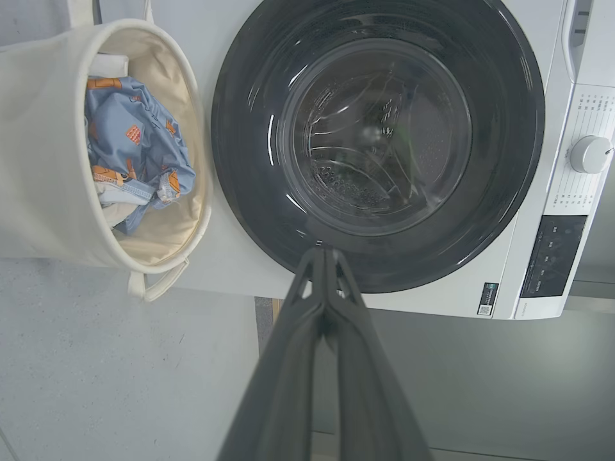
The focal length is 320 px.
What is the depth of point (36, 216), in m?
0.328
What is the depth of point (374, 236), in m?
0.529
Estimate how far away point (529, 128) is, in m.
0.401
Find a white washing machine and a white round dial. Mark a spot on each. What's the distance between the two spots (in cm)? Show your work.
White washing machine: at (503, 279), depth ≈ 52.1 cm
White round dial: at (592, 152), depth ≈ 42.2 cm
Offset across the image ≈ 20.5 cm
Depth offset = 52.1 - 42.2 = 9.9 cm
Distance = sqrt(offset across the image^2 + depth offset^2) = sqrt(20.5^2 + 9.9^2) = 22.8 cm
